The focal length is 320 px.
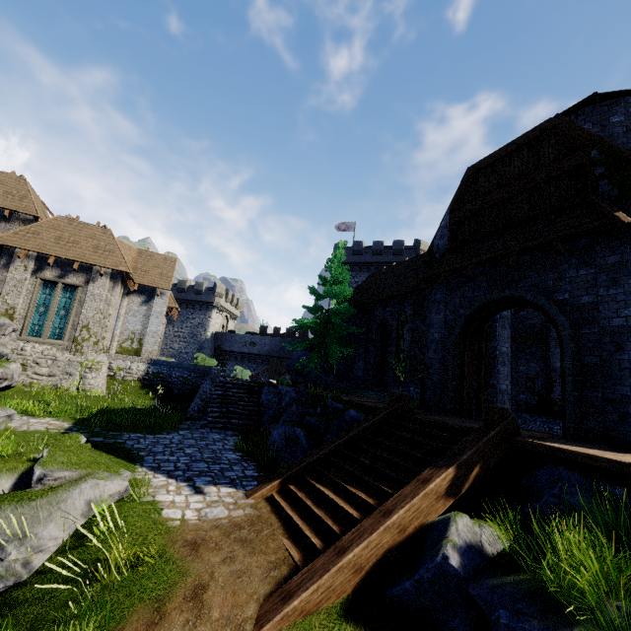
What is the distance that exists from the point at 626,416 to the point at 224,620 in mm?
8264

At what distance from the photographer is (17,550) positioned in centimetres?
468

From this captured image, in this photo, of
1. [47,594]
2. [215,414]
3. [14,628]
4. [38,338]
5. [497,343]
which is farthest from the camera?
[38,338]

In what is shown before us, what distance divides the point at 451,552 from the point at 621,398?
560 centimetres

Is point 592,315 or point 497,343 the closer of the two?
point 592,315

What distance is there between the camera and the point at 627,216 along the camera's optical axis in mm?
7246

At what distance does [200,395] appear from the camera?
16094 millimetres

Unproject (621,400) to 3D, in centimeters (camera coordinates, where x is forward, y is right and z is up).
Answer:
(671, 651, -181)

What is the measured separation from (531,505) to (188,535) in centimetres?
581

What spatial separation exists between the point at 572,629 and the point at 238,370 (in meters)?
27.1

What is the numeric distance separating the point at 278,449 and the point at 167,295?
745 inches

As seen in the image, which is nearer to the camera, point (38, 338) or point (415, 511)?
point (415, 511)

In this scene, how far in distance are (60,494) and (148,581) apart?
7.93ft

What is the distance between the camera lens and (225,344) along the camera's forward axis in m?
45.3

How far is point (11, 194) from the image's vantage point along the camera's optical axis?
21.2 m

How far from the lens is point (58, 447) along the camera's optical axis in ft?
21.9

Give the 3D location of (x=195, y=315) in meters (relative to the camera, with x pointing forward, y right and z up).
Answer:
(45.09, -17.12, -0.07)

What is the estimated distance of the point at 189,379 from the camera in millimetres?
19703

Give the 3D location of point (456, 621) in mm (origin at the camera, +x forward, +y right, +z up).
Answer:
(3893, 1746, -3777)

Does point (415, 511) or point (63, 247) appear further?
point (63, 247)

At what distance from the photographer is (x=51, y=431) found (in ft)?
32.4

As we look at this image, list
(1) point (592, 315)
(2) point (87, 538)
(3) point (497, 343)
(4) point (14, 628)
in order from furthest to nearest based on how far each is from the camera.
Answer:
(3) point (497, 343)
(1) point (592, 315)
(2) point (87, 538)
(4) point (14, 628)

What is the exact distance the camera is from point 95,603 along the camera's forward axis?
13.6 ft
